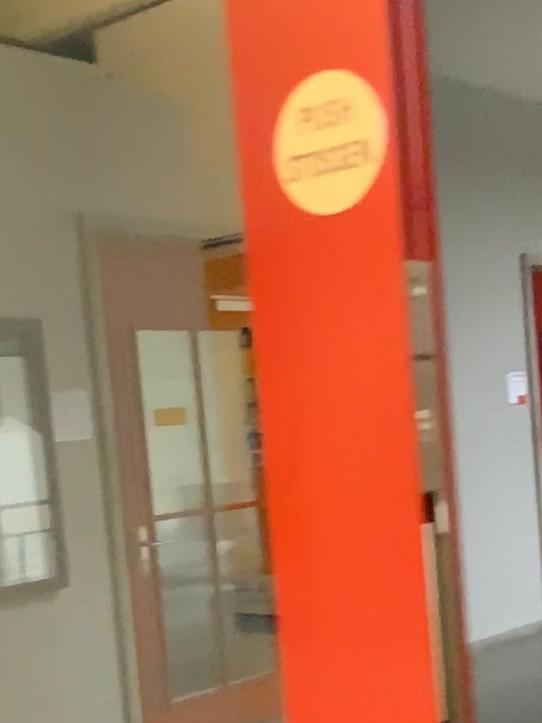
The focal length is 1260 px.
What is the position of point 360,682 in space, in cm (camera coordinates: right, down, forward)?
(4, 14, 56)

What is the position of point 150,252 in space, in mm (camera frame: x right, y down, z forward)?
(-138, -123, 1493)

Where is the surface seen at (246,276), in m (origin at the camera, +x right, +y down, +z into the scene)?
(-0.01, -0.04, 0.61)

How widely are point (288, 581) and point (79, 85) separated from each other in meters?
0.96

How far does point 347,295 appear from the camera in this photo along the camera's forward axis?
0.56 metres

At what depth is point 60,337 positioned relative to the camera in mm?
1385

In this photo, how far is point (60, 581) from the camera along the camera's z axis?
4.43 feet

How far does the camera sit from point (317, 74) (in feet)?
1.84

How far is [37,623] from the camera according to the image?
1.32 m

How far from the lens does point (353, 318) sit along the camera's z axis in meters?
0.56

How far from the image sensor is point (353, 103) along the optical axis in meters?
0.55

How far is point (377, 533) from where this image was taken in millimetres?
542

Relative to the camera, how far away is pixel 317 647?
0.58 metres
